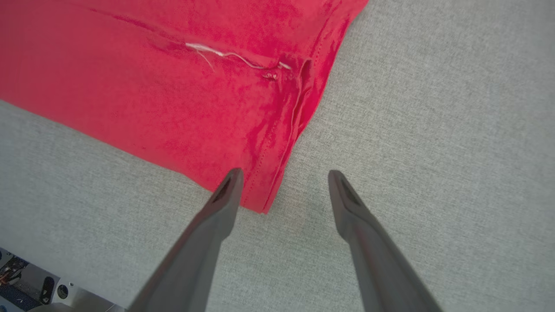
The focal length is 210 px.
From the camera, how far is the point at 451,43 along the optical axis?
0.501ft

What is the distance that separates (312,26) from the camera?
0.143 m

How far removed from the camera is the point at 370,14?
0.153m

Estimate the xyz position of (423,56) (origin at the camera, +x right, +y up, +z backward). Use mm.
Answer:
(108, 72, -152)

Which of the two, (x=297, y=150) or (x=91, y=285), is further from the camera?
(x=91, y=285)

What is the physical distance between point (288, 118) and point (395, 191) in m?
0.094

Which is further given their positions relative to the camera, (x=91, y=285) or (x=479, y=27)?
(x=91, y=285)

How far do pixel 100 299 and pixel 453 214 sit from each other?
0.971ft

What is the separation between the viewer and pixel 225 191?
8.9 centimetres

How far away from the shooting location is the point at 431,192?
15.3cm

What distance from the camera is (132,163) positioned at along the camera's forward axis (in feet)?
0.518

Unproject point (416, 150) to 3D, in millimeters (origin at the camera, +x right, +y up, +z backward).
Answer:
(101, 4, -152)

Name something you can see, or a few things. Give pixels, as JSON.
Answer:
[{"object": "loose white thread", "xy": [225, 54]}]

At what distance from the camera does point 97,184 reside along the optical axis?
0.161m

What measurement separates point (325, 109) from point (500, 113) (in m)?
0.134

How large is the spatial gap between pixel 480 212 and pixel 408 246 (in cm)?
6.1

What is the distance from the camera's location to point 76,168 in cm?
16.1
